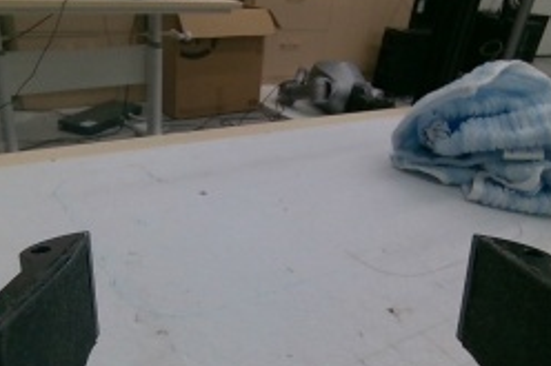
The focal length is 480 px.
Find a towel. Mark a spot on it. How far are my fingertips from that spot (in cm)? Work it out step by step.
Where the fingertips would meet: pixel (272, 269), depth: about 11.4 cm
Towel: pixel (507, 143), depth: about 34.8 cm
Forward = object depth - fingertip depth = 34.8 - 11.4 = 23.4 cm
Right of the fingertips: about 19.1 cm
Down from the fingertips: about -7.6 cm
Distance = sqrt(forward^2 + right^2 + down^2) = sqrt(23.4^2 + 19.1^2 + (-7.6)^2) = 31.1 cm
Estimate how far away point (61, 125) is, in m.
2.200
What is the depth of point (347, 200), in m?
0.346
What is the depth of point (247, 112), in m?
2.538
